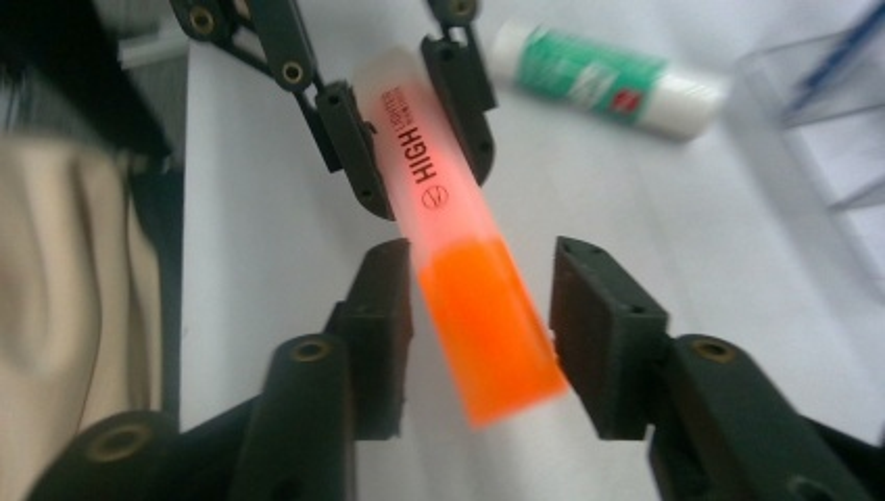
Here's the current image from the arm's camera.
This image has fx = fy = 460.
gripper aperture needed for the highlighter @ (495, 343)? Reply in plain English.
Looks like 0.022 m.
depth of the highlighter @ (495, 343)
Reply in plain English.
Estimated at 0.106 m.
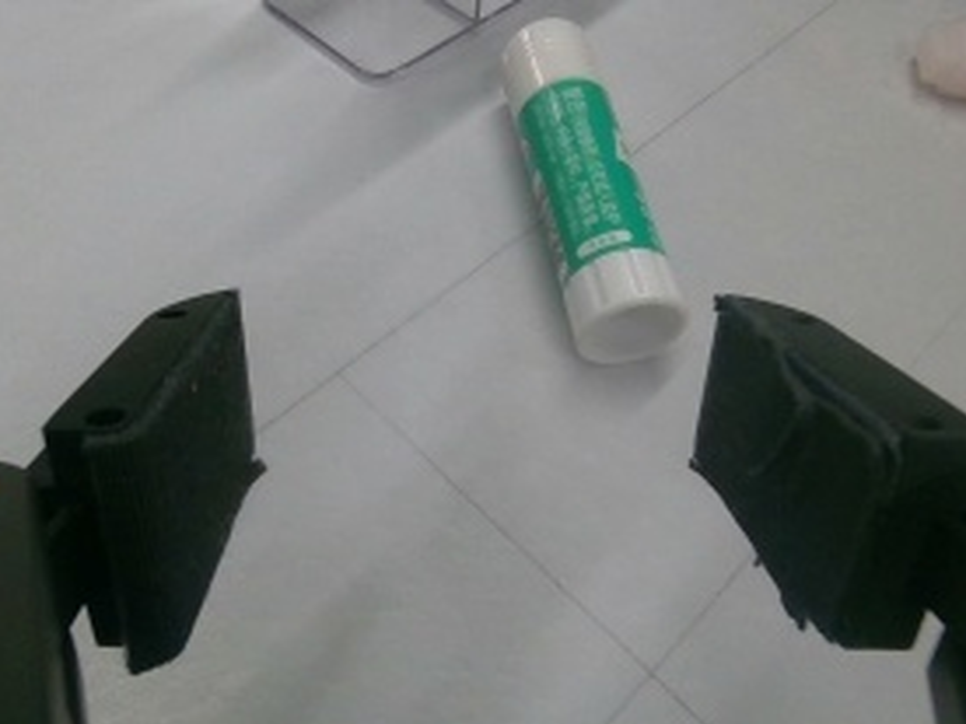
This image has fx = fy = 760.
gripper aperture needed for the green label? Reply in plain English.
Looks like 0.022 m.
depth of the glue stick @ (621, 292)
Reply in plain English.
Estimated at 0.162 m.
